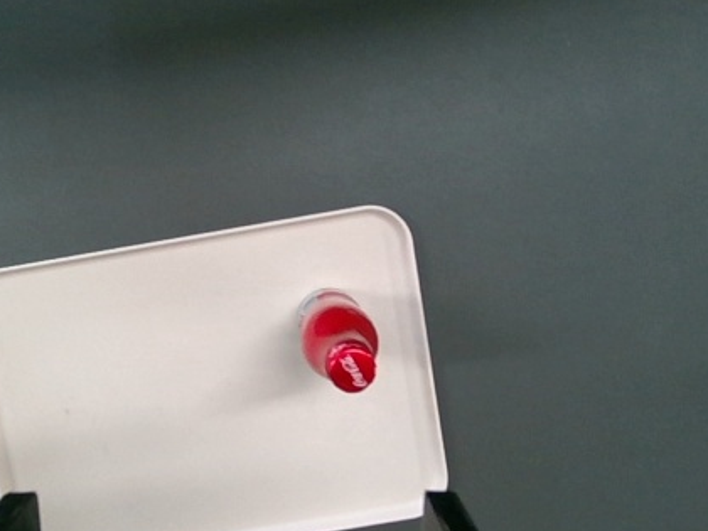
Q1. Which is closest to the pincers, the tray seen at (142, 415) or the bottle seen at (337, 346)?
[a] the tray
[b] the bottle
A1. [b] the bottle

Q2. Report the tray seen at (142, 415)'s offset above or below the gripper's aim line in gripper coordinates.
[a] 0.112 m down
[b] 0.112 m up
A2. [a] 0.112 m down

